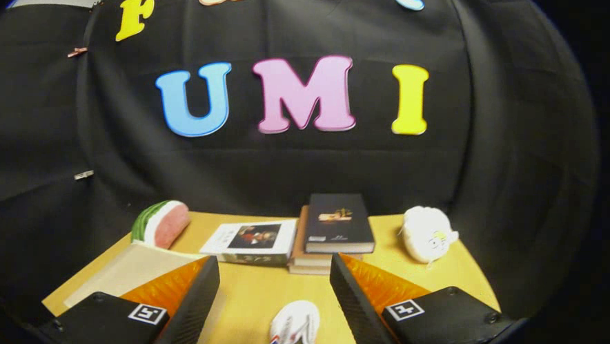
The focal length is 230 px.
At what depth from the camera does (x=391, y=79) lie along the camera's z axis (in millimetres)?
770

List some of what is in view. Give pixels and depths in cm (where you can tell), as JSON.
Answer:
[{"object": "pale flat box", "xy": [132, 267]}, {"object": "table", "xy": [250, 302], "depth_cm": 43.5}]

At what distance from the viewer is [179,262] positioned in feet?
1.179

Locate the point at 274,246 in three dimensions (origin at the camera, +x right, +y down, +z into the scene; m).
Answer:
(-0.076, 0.223, 0.560)

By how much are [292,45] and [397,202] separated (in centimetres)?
86.7

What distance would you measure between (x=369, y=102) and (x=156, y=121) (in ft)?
2.918

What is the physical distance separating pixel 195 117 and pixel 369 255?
84.4 cm

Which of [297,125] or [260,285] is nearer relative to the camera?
[260,285]

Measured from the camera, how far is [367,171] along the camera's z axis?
903mm

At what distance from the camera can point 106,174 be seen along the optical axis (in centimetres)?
86.3

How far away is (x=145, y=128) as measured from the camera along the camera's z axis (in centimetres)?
80.9

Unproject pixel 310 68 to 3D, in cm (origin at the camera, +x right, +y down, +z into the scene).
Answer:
(2.9, -43.1, 75.1)

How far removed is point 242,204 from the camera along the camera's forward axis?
94.0 cm

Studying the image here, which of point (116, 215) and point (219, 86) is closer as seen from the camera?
point (219, 86)

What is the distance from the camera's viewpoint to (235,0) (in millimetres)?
622

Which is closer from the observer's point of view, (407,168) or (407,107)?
(407,107)

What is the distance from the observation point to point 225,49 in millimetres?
707

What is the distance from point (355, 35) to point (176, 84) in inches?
29.34
